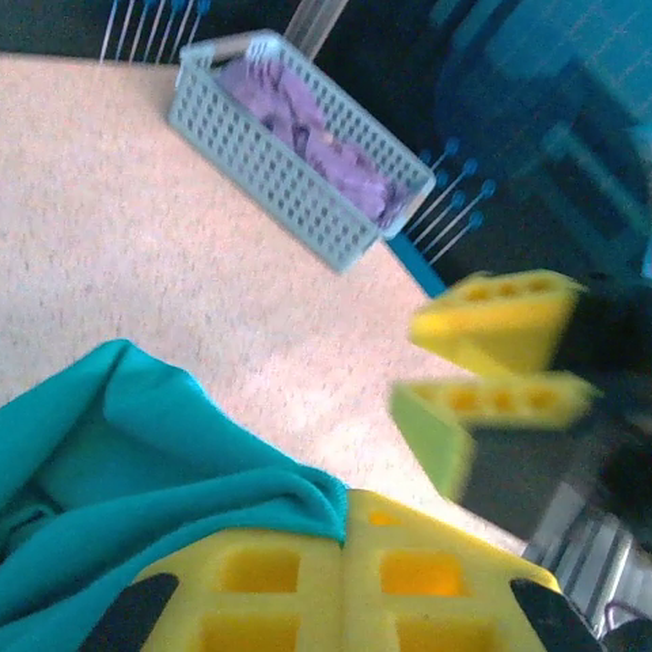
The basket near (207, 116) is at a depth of five hundred sixty-seven millimetres.
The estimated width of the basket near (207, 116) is two hundred ninety-six millimetres.
